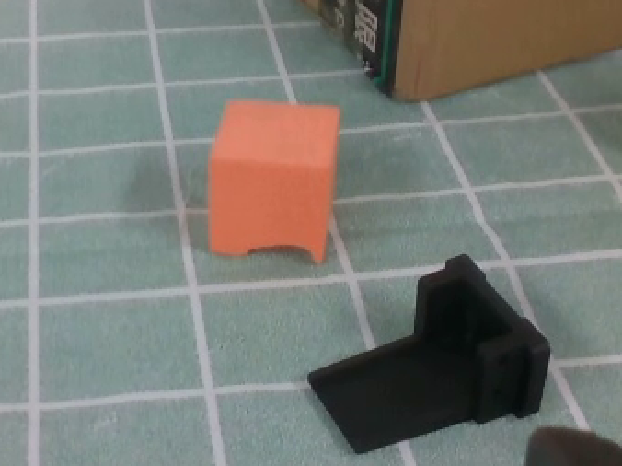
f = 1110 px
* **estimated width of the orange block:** 37 mm
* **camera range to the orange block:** 328 mm
